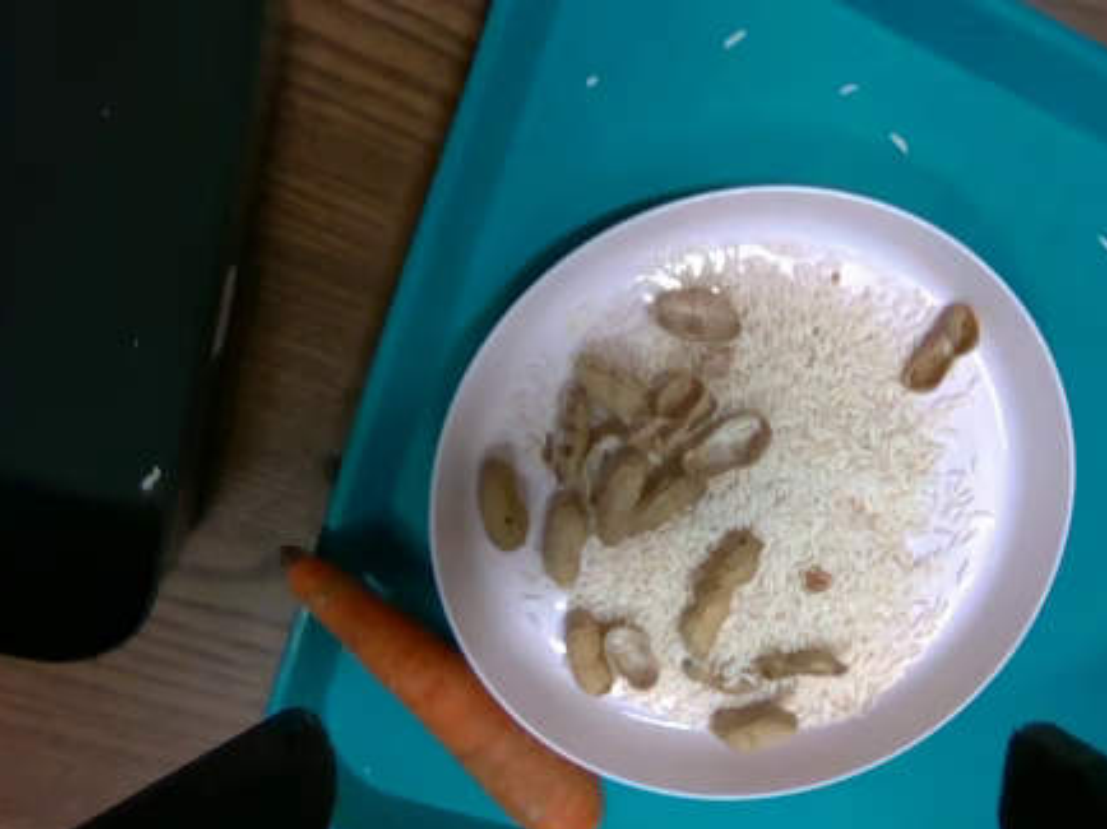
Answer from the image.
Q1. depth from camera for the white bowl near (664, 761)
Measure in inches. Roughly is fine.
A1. 10 in.

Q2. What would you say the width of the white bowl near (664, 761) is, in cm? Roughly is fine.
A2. 18 cm.

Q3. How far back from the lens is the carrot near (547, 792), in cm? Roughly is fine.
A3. 25 cm.

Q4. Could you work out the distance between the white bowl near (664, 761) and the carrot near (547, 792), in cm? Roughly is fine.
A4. 4 cm.

